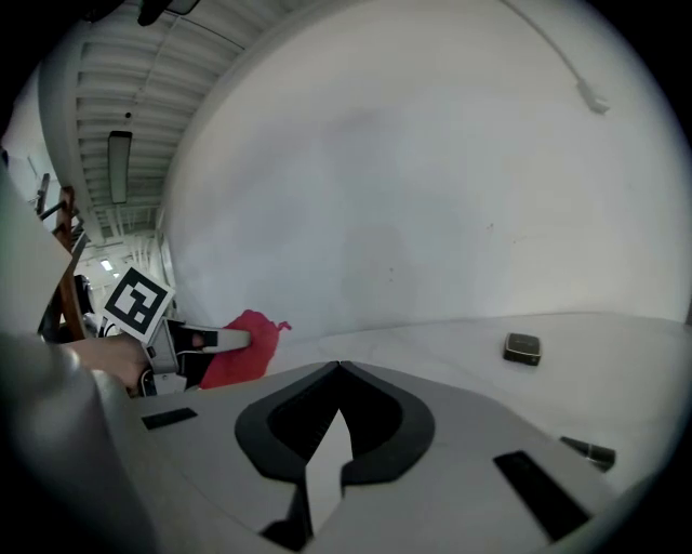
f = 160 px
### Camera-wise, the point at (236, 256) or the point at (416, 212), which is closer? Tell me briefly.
The point at (416, 212) sits closer.

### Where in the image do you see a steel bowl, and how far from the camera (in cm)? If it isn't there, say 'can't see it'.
can't see it

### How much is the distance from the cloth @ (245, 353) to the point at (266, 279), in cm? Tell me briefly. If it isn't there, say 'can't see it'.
roughly 42.5cm

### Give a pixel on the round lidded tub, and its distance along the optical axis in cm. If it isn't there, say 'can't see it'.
can't see it

